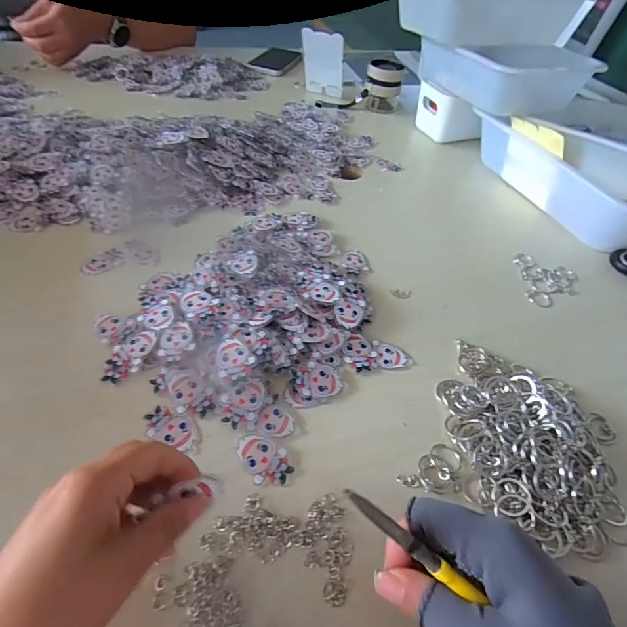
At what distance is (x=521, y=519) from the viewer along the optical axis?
0.276 m

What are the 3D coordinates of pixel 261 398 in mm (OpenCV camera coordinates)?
(-42, 69, 326)

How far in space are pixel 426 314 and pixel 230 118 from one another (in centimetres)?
50.5

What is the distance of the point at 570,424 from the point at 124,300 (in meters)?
0.398

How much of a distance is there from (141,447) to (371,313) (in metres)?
0.251

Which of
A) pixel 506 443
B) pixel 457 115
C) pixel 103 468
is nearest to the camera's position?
pixel 103 468

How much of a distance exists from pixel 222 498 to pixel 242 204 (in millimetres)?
361

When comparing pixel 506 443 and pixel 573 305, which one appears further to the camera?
pixel 573 305

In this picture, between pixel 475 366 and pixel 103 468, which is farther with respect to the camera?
pixel 475 366

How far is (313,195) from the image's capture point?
0.549m

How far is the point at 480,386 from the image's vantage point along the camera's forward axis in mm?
343

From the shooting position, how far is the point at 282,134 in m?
0.639

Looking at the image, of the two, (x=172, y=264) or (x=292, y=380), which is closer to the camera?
(x=292, y=380)

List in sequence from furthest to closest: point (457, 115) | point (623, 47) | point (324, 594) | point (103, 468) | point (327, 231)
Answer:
point (623, 47), point (457, 115), point (327, 231), point (324, 594), point (103, 468)

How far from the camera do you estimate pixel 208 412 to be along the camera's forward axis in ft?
1.050

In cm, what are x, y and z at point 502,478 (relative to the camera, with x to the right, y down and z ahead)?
(13.8, 12.0, 29.3)

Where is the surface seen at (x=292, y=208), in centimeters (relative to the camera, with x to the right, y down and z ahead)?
(-2.8, -13.6, 52.4)

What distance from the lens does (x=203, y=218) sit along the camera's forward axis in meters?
0.483

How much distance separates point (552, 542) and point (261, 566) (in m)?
0.193

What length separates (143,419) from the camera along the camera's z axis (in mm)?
312

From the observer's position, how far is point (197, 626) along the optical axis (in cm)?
22.8

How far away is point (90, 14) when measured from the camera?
0.788m

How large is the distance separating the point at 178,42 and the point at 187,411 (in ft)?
3.260
